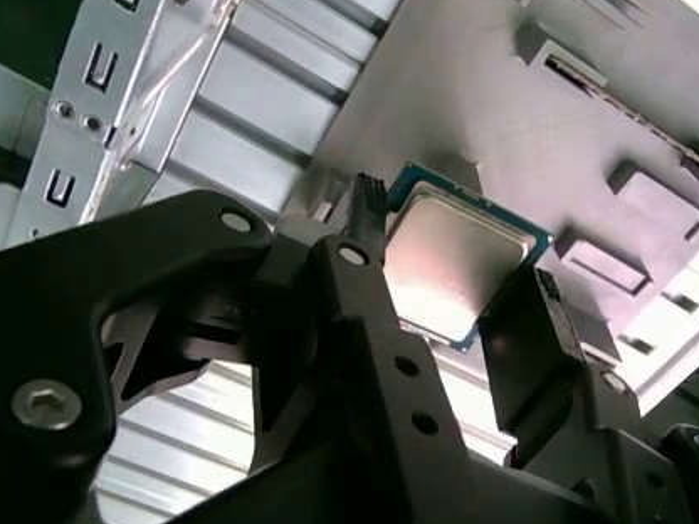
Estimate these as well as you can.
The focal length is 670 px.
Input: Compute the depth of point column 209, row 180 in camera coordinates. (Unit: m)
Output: 0.373 m
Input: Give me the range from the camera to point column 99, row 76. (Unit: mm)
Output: 169 mm
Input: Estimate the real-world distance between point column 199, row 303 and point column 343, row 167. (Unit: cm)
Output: 25.9 cm
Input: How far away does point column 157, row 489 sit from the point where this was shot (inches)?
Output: 19.9 in
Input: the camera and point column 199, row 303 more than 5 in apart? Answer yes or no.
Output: no
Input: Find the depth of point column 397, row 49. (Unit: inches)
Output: 12.8 in
